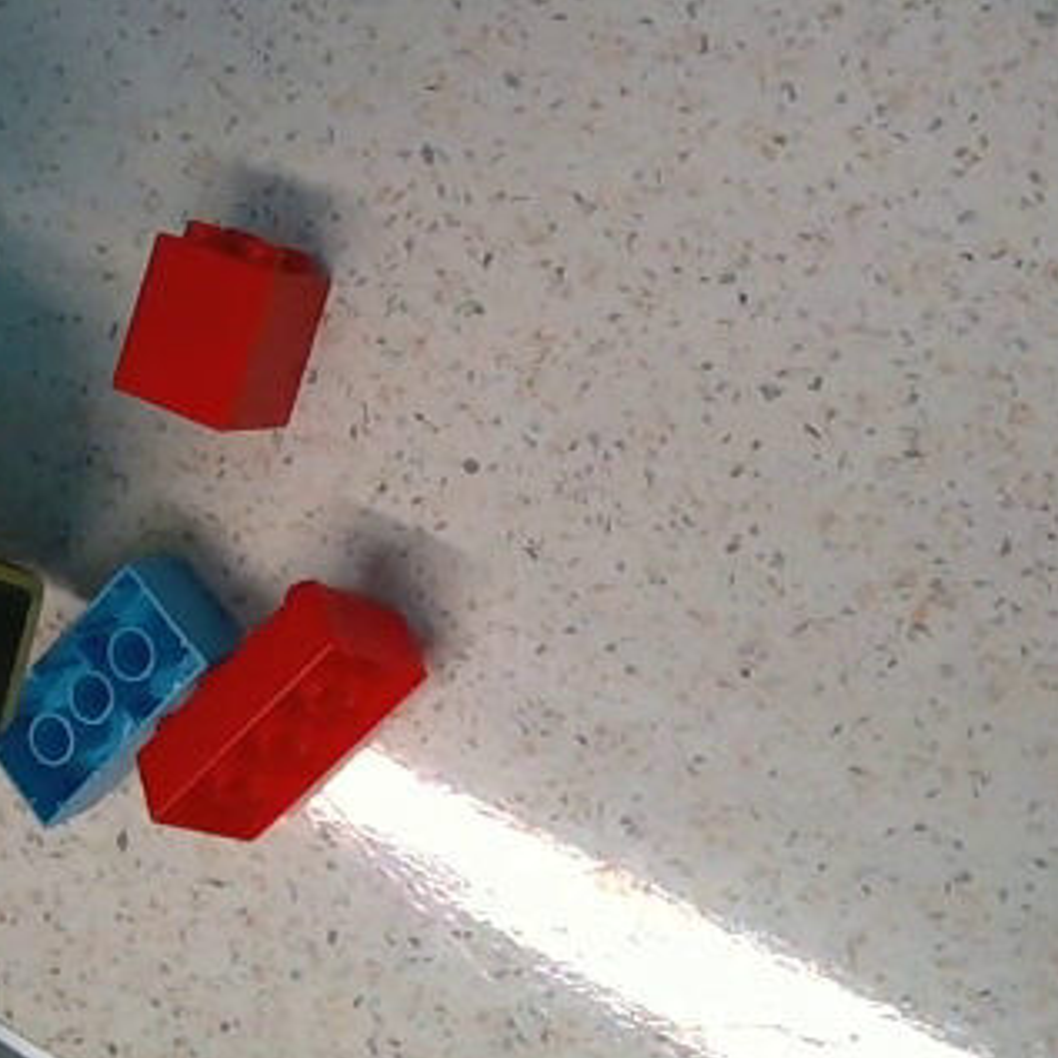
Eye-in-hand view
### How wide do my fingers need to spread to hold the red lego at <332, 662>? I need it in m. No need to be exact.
0.04

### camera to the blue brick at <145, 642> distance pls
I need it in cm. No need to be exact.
32

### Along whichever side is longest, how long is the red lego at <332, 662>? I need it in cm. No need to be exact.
7

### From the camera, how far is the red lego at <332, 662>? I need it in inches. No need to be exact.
11

